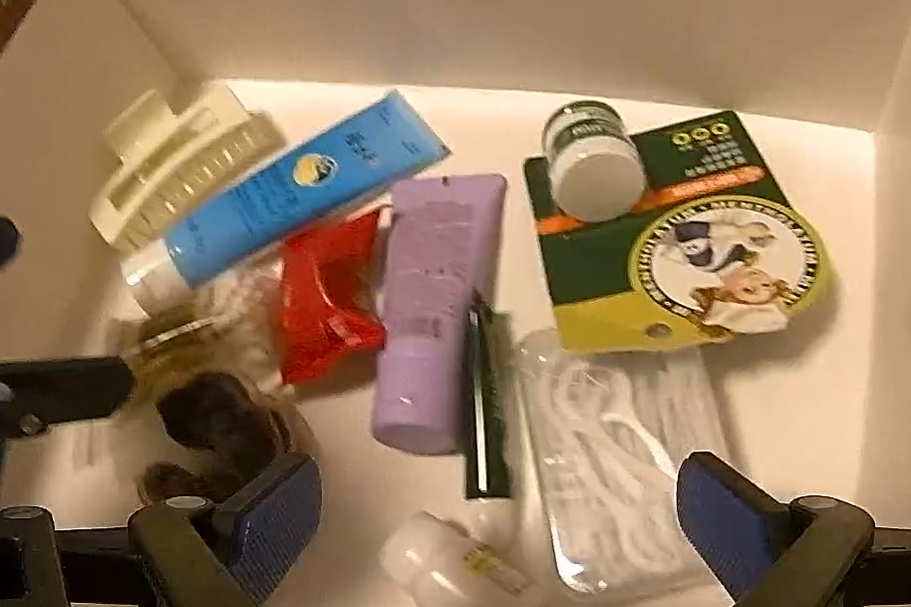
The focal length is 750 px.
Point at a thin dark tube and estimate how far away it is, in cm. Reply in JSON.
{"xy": [482, 396], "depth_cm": 23.6}
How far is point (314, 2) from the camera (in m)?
0.281
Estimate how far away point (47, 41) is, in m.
0.268
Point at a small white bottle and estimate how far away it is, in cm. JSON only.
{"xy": [463, 570], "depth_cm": 21.0}
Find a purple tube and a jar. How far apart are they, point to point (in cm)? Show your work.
Purple tube: at (435, 294), depth ≈ 25.3 cm
Jar: at (597, 169), depth ≈ 24.2 cm
Gap across the image ≈ 6.8 cm
Depth gap = 25.3 − 24.2 = 1.1 cm
Distance = √(gap across the image² + depth gap²) = √(6.8² + 1.1²) = 6.9 cm
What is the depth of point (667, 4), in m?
0.238
